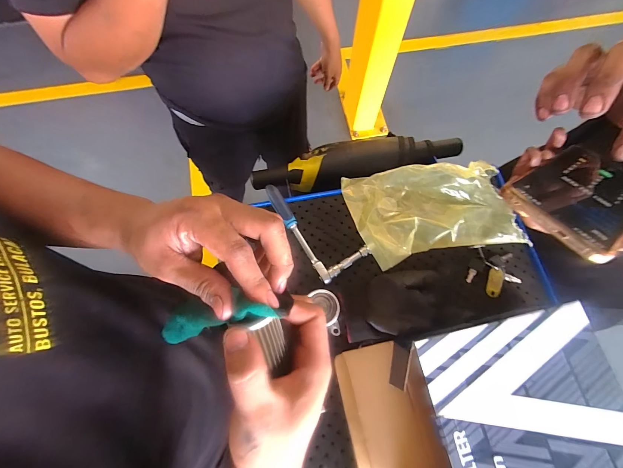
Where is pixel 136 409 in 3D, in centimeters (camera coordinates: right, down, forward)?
(-15.0, 15.1, 24.3)

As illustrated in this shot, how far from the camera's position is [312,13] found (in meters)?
0.707

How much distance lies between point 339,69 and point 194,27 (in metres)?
0.491

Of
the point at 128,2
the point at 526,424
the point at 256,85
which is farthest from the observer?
the point at 256,85

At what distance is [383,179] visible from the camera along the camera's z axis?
499mm

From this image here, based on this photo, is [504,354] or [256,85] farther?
[256,85]

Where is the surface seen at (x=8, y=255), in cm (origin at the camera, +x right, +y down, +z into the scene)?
(-20.3, 1.5, 19.1)

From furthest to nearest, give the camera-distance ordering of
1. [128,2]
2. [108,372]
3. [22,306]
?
1. [128,2]
2. [108,372]
3. [22,306]

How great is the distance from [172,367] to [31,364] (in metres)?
0.139

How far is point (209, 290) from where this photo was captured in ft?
0.630

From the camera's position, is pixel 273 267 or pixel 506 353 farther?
pixel 506 353

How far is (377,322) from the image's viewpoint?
41.1 cm

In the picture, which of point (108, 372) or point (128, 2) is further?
point (128, 2)

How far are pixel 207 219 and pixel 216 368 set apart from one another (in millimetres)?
235

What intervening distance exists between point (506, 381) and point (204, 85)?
25.81 inches

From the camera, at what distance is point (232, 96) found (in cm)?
55.1

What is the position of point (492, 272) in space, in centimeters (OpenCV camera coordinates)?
(28.5, 6.0, 44.5)

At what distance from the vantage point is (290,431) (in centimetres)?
19.1

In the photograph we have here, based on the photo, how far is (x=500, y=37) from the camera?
1.923m

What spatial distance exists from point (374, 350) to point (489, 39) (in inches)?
92.89

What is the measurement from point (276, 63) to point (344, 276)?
42.8 centimetres

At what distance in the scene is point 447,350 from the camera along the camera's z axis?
1.119ft

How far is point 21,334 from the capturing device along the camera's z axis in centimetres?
17.2
